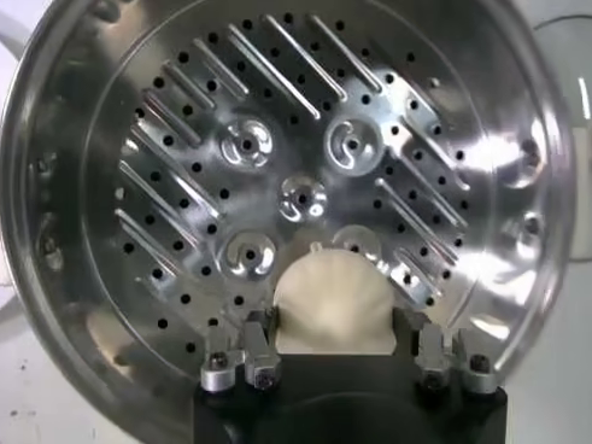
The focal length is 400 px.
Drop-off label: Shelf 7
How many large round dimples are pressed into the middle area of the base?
There are five large round dimples.
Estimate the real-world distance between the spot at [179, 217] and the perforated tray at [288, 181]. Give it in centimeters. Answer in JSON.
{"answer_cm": 7.7}
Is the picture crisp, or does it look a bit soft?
A bit soft, with bright glare
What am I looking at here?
A gripper holds a pale, rounded bun-like item over a shiny metal steamer tray with small holes in it.
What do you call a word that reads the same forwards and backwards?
It's called a palindrome.
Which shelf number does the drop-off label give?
The label gives shelf 7.
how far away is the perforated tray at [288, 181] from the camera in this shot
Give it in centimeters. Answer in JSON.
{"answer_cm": 27.2}
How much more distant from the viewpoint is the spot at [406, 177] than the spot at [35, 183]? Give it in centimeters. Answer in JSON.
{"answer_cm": 8.0}
